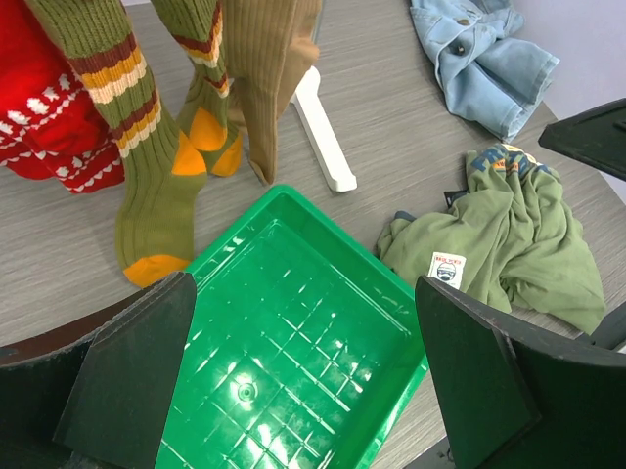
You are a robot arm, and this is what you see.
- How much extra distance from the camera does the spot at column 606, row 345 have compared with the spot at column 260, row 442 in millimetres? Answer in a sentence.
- Along the optical axis, the spot at column 606, row 345 is offset behind the spot at column 260, row 442 by 151 millimeters.
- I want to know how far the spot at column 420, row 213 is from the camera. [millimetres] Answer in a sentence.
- The camera sees the spot at column 420, row 213 at a depth of 528 millimeters.
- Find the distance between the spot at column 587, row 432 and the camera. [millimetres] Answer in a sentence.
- The depth of the spot at column 587, row 432 is 61 millimeters.
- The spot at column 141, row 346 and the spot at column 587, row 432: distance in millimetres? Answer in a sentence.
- The direct distance between the spot at column 141, row 346 and the spot at column 587, row 432 works out to 99 millimeters.
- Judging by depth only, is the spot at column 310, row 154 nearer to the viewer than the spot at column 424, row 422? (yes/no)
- No.
